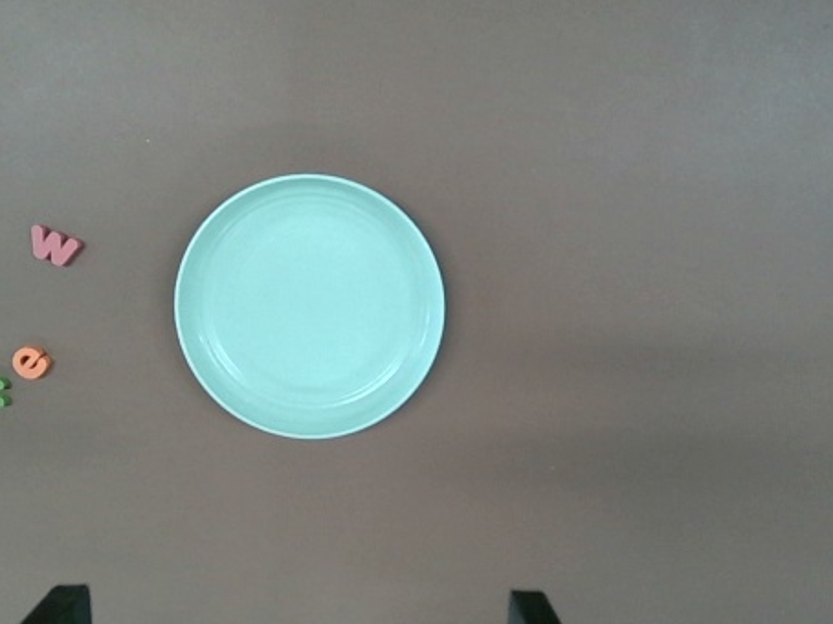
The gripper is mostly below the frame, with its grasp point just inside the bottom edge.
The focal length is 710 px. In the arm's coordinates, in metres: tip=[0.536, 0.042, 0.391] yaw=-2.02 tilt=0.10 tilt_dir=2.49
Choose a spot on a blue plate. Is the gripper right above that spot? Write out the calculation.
Blue plate: at (309, 303)
Where the gripper would land: (344, 315)
Gap right in the picture ≈ -0.027 m
Gap up in the picture ≈ 0.010 m
Picture right, in the arm's axes = (cos(yaw), sin(yaw)) = (cos(-2.02), sin(-2.02)) = (-0.434, -0.901)
Picture up, in the arm's axes = (-sin(yaw), cos(yaw)) = (0.901, -0.434)
Move = gap right · picture right + gap up · picture up = -0.027 · (-0.434, -0.901) + 0.010 · (0.901, -0.434) = (0.021, 0.020) m
Goal = tip + move = (0.536, 0.042) + (0.021, 0.020) = (0.557, 0.062) m
Distance to move = √(0.021² + 0.020²) = 0.029 m
Lined up (within 0.02 m)? 0.029 ≥ 0.02, so no
